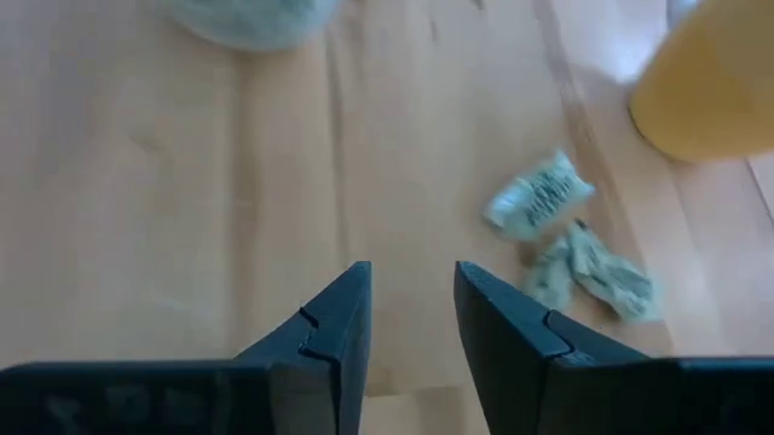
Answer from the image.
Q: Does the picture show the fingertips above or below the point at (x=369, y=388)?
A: above
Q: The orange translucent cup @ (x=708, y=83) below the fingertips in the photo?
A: no
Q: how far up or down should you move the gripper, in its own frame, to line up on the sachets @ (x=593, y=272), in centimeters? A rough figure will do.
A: down 3 centimeters
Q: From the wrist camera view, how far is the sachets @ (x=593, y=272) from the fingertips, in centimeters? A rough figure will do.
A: 10 centimeters
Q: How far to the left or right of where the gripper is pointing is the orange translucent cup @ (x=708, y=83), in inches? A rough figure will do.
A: right 5 inches
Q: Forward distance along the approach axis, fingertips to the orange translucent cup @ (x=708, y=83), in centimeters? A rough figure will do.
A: 8 centimeters
